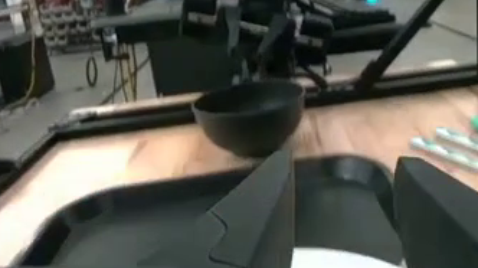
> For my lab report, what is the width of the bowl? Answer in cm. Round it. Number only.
13
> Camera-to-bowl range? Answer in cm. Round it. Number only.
55
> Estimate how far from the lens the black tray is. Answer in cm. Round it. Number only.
48
